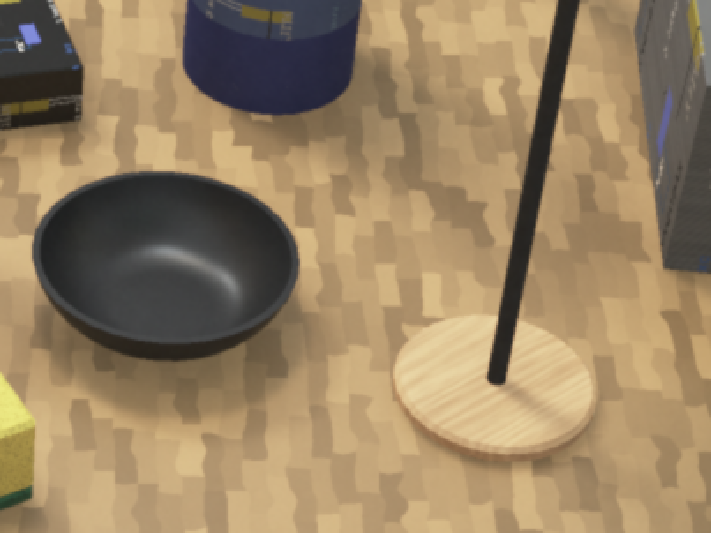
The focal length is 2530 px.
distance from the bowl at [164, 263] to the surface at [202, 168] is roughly 0.070 metres
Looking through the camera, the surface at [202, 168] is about 1.060 metres away.
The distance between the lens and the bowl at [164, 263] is 1.004 metres.
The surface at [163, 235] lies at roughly 1.009 metres from the camera.
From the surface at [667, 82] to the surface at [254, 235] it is 0.196 metres.
